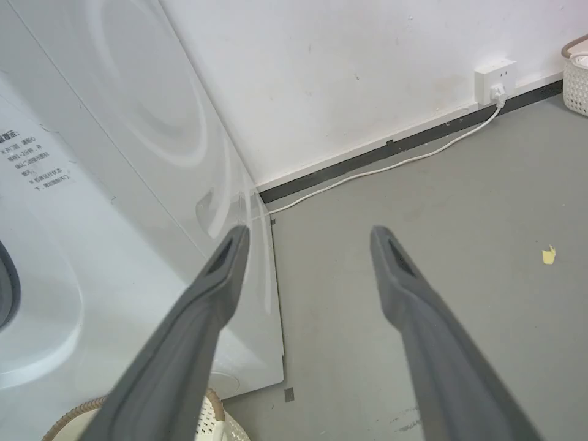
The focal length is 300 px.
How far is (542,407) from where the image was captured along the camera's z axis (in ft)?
1.208

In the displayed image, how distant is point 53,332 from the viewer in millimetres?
363

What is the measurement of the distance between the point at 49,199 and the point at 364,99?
2.296 ft

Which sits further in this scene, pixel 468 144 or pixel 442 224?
pixel 468 144

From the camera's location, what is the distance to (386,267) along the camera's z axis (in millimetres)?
90

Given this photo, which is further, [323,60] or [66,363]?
[323,60]

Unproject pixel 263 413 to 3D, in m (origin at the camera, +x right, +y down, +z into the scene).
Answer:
(-0.049, 0.314, 0.487)

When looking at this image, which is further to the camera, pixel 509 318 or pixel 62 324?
pixel 509 318

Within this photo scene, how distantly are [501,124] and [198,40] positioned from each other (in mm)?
806

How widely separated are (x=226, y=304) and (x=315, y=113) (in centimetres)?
73.9

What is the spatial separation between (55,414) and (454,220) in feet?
2.621

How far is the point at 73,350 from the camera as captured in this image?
0.360 meters

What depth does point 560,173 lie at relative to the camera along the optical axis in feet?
2.037

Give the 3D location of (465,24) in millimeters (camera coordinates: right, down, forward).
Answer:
(408, -466, 679)

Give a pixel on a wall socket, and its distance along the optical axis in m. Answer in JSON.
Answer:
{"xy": [493, 80], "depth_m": 0.734}

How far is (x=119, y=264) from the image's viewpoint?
28.4cm

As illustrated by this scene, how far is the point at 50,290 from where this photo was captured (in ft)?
1.052

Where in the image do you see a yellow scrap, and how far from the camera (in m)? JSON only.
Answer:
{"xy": [549, 255], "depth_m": 0.508}

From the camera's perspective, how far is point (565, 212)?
1.821 ft
